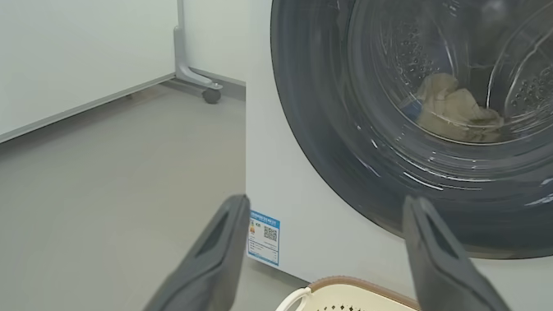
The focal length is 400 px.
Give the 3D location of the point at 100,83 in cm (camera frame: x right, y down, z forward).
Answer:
(-54.6, -22.6, 132.9)

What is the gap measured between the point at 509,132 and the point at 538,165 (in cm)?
6.1

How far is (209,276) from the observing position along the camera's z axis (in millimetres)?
82

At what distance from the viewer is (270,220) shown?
0.70m

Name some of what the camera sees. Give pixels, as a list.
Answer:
- clothes (455,109)

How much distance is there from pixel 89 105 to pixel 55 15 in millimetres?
293

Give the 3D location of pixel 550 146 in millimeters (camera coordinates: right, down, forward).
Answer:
(316, -10, 427)

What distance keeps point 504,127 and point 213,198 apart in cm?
68.9

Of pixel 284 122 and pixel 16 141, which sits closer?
pixel 284 122

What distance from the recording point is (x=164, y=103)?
147.4cm

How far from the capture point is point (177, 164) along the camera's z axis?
3.695ft

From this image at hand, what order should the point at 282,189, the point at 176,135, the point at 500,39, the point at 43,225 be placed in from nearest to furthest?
the point at 500,39
the point at 282,189
the point at 43,225
the point at 176,135

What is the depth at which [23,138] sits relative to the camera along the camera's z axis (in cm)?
121.9

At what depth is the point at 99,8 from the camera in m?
1.23

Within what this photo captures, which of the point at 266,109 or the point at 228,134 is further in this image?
the point at 228,134

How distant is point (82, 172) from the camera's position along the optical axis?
108.1 cm

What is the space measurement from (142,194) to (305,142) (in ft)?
1.95

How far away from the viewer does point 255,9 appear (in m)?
0.52
